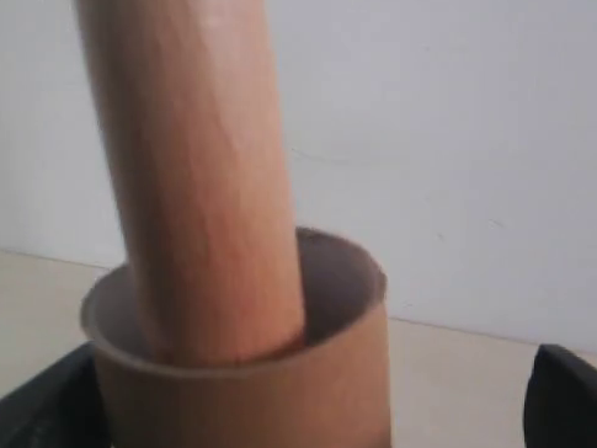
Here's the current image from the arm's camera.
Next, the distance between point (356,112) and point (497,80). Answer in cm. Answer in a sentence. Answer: The straight-line distance between point (356,112) and point (497,80) is 11cm.
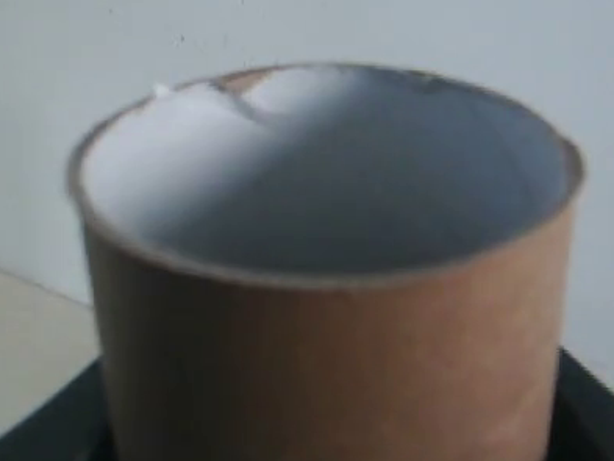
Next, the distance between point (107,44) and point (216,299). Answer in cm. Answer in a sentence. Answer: The straight-line distance between point (107,44) and point (216,299) is 62cm.
